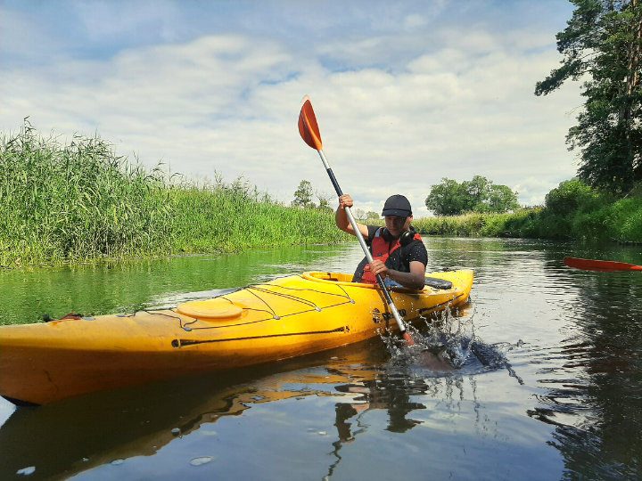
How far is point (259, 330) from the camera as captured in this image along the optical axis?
2.92 m

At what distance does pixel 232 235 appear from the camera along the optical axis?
1193 cm

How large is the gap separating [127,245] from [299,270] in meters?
3.31

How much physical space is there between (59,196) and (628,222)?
646 inches

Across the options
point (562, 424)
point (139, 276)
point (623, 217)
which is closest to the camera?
point (562, 424)

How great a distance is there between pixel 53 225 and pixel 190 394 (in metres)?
5.85

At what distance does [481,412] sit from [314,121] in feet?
11.3

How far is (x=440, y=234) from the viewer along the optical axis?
36156 mm

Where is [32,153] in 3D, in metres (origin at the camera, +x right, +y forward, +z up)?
(-4.49, 6.99, 1.35)

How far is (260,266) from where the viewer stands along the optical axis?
26.6ft

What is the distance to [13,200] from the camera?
667 centimetres

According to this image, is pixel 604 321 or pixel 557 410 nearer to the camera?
pixel 557 410

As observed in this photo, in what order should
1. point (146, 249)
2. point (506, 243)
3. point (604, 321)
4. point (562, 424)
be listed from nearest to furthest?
point (562, 424), point (604, 321), point (146, 249), point (506, 243)

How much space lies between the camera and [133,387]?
255cm

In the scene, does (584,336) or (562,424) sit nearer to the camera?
(562,424)

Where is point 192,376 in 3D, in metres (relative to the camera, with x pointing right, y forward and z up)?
(-0.77, 2.69, -0.82)

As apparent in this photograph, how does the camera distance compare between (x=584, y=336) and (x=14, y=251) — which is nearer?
(x=584, y=336)

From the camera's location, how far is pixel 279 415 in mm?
2252

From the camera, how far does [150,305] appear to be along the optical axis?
4484mm

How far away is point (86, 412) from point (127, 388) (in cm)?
29

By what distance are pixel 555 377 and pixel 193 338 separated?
2.22 meters

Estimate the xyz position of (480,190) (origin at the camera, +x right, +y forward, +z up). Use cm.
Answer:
(2349, 6625, 743)

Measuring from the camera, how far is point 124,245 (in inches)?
324
